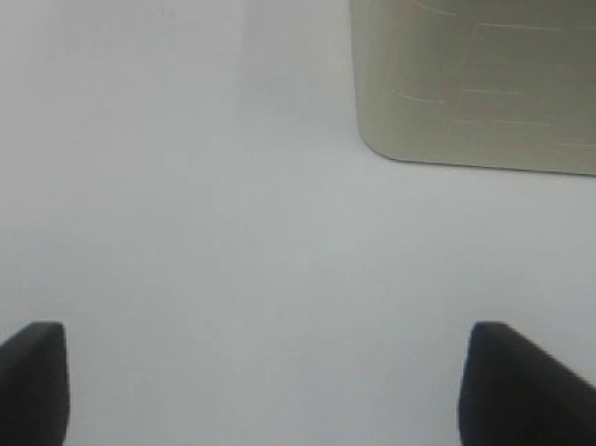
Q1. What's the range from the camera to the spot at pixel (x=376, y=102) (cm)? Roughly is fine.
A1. 39 cm

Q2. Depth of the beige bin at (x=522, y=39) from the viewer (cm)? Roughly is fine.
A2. 33 cm

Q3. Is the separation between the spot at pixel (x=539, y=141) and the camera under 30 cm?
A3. No

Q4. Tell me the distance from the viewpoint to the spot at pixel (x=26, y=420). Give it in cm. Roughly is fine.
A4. 10 cm

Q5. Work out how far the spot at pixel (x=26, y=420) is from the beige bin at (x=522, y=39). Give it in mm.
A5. 299 mm

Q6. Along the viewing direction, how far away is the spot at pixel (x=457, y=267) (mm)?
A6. 377 mm

